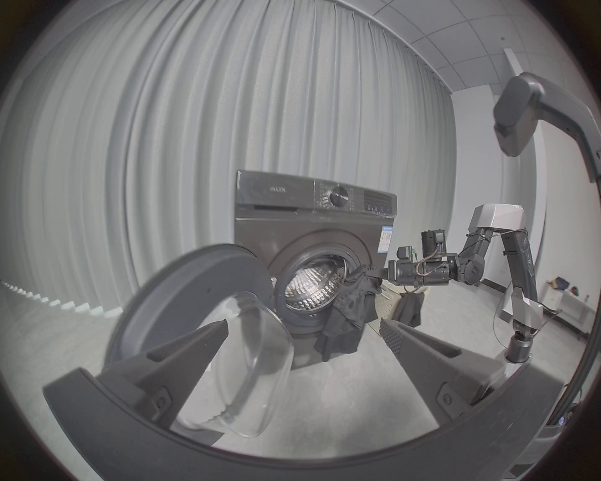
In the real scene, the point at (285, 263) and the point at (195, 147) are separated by 31.3 inches, point to point.
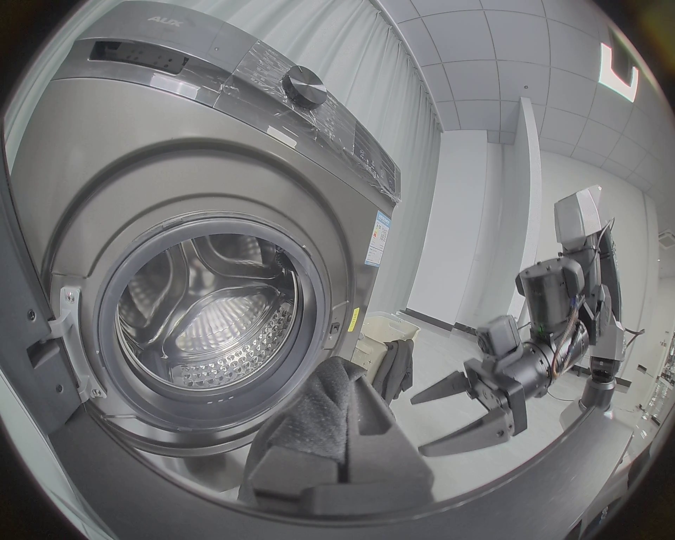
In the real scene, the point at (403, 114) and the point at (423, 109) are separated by 27.8 inches, point to point.
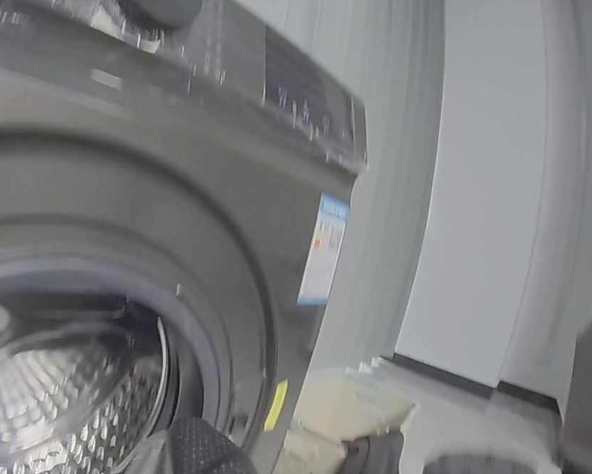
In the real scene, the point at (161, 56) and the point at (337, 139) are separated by 8.5 inches, point to point.
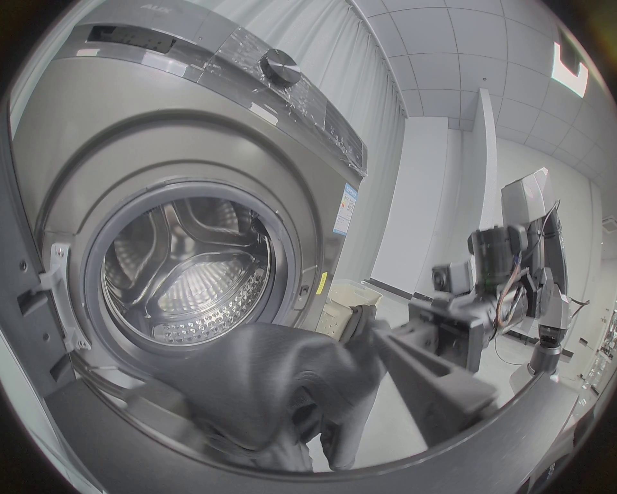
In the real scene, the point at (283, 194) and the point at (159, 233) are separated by 13.7 inches, point to point.
